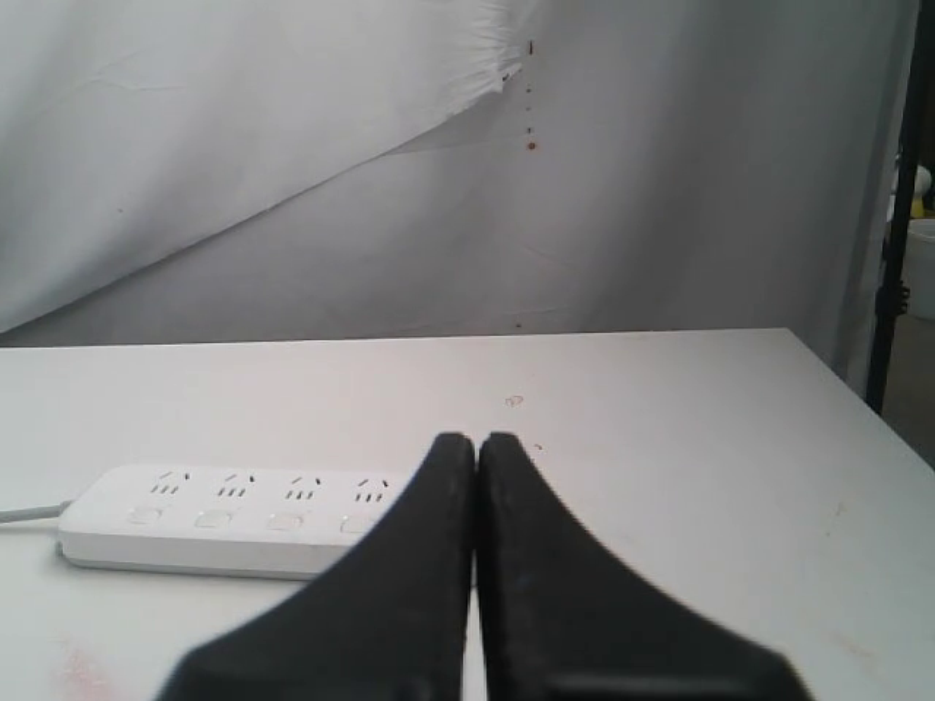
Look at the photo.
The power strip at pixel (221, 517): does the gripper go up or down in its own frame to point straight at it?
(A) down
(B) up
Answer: (A)
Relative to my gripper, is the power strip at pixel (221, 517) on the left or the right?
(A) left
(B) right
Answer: (A)
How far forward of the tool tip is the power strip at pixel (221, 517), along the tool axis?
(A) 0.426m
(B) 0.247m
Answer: (B)
